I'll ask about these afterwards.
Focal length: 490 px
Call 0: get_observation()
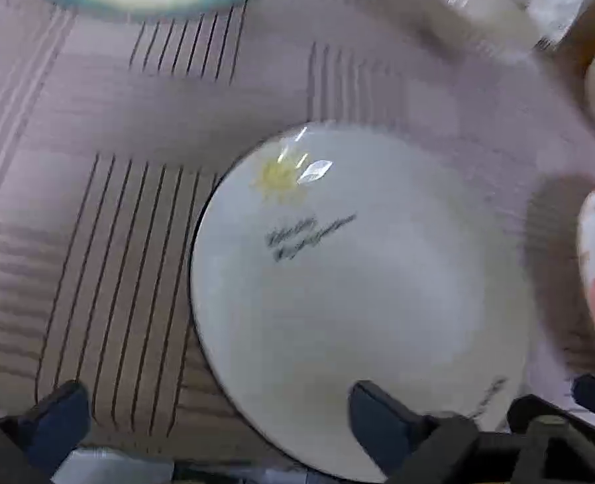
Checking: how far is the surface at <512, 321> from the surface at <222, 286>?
~17.4cm
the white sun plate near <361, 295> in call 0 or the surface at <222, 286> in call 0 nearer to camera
the surface at <222, 286> in call 0
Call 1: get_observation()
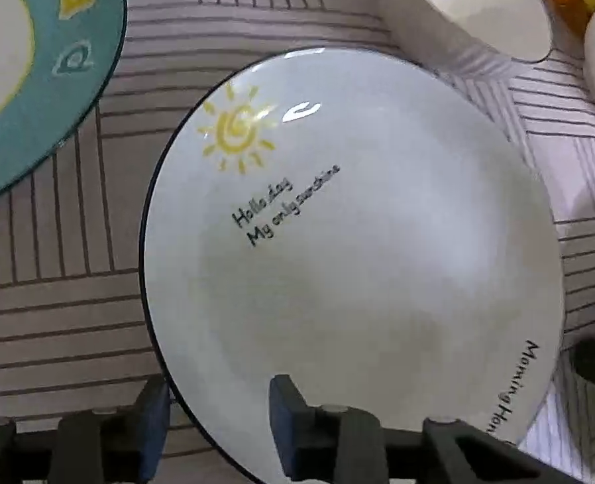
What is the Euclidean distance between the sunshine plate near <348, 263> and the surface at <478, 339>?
~7.4cm
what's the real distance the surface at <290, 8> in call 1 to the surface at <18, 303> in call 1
~21.1cm
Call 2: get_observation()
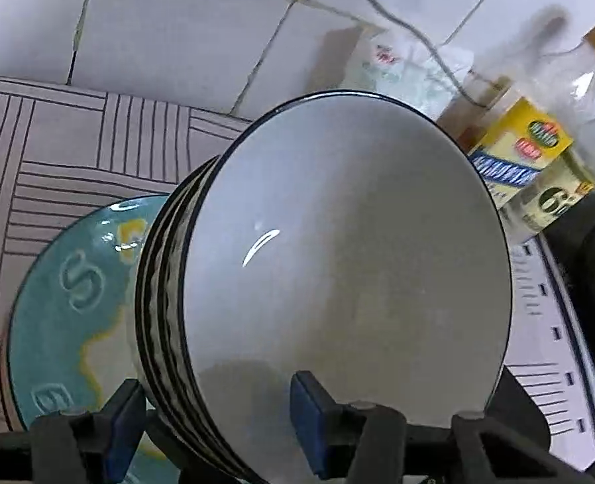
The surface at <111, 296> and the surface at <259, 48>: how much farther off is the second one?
~10.8cm
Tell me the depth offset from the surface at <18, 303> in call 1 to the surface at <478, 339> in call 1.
~4.6cm
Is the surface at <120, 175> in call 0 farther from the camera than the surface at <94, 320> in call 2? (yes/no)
yes
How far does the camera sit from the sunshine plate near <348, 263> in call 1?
~21.8cm
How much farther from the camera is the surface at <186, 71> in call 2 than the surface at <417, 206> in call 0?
4.8cm
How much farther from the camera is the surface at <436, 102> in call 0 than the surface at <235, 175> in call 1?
17.3cm
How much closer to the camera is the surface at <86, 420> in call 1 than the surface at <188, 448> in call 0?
15.3cm
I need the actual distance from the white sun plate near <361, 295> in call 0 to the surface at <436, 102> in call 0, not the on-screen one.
~18.0cm
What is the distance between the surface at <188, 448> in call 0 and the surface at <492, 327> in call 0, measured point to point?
~19.0cm
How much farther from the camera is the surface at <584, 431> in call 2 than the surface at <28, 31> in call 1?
24.4cm
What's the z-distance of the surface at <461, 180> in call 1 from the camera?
~23.7cm
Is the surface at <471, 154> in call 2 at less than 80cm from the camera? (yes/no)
yes
